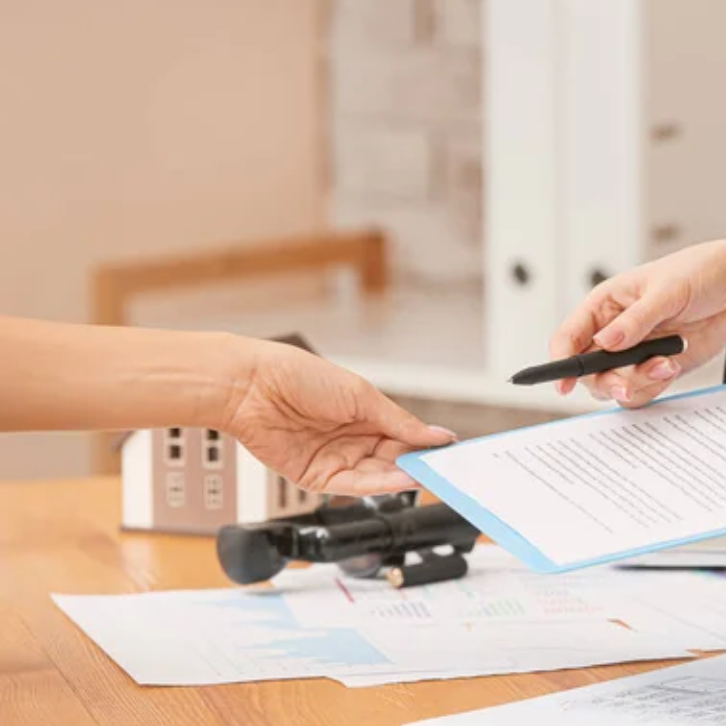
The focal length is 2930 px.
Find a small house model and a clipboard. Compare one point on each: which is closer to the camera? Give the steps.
Small house model: pixel (202, 481), depth ≈ 181.8 cm
Clipboard: pixel (548, 565), depth ≈ 143.1 cm
Depths: 143.1 < 181.8
Closer to the camera: clipboard
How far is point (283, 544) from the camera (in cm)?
168.7
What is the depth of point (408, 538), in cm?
170.4
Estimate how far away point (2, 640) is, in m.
1.594
